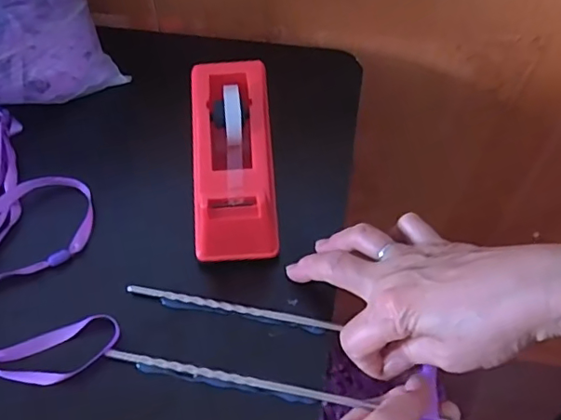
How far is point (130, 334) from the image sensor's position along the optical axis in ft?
1.193

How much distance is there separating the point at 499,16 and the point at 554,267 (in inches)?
13.11

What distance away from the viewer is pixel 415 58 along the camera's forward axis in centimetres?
58.1

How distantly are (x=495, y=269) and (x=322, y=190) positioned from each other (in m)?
0.200

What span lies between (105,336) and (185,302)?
5.9 cm

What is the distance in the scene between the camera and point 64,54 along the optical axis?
0.478 metres

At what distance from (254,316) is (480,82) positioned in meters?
0.376

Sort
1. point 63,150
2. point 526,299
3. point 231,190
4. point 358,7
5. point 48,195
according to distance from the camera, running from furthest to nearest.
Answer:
point 358,7 → point 63,150 → point 48,195 → point 231,190 → point 526,299

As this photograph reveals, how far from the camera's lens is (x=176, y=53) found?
0.543 m

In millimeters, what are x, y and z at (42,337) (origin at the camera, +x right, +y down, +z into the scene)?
(-163, 87, 360)

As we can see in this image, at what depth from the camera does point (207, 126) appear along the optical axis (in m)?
0.399

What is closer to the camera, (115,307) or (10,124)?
(115,307)

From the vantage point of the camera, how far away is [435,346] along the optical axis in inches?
11.89

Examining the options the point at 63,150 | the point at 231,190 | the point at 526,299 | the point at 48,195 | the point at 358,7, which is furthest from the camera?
the point at 358,7

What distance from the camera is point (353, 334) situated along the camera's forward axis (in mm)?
331

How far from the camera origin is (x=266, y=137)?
0.402 metres

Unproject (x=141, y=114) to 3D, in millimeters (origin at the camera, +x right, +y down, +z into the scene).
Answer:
(-138, -95, 532)

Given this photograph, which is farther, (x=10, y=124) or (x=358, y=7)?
(x=358, y=7)

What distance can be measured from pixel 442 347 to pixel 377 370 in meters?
0.062

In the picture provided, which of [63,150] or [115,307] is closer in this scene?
[115,307]

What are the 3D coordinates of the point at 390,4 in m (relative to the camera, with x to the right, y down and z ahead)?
(0.107, -0.202, 0.540)

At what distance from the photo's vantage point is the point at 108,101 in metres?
0.520

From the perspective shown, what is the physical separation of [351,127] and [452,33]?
15.6cm
